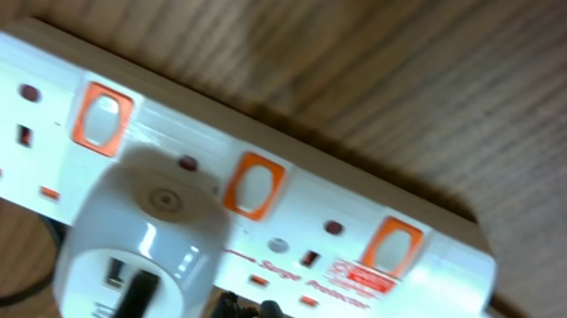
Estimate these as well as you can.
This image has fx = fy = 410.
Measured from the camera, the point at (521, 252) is 6.8 in away.
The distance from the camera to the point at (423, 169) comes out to 6.1 in.
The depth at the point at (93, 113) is 5.0 in.
